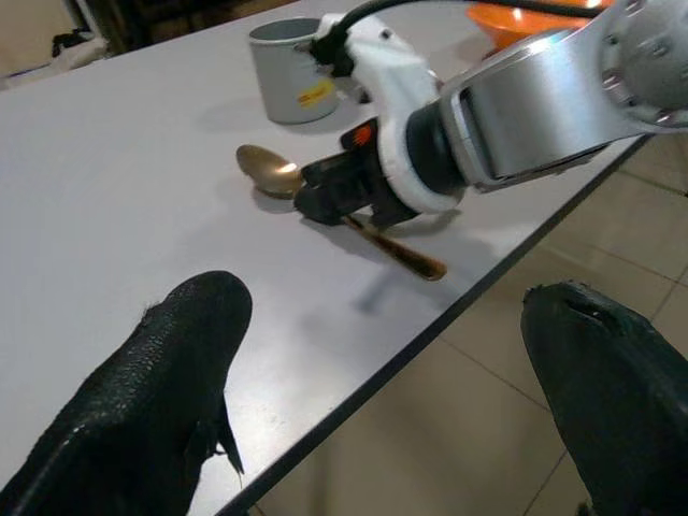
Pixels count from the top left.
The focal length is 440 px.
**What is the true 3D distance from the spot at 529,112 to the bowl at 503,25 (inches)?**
Around 14.6 in.

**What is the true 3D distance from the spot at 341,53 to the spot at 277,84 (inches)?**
Around 7.6 in.

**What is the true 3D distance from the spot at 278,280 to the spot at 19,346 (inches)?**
Around 6.2 in.

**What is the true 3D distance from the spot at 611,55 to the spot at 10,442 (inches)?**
Around 12.3 in.

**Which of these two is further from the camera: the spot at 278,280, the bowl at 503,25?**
The bowl at 503,25.

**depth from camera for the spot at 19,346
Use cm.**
Around 25.4 cm.

